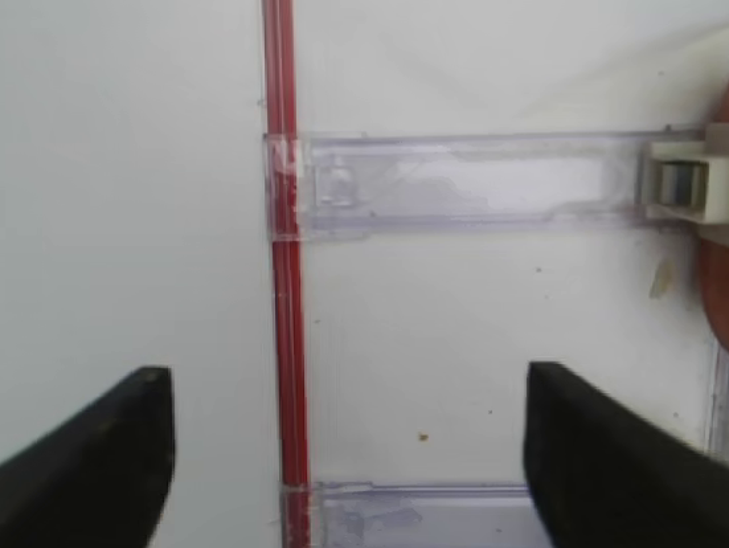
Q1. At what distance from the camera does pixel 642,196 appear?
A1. 9.2 inches

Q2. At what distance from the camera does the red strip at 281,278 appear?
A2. 9.7 inches

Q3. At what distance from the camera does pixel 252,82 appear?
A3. 9.0 inches

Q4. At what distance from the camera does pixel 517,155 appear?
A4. 9.2 inches

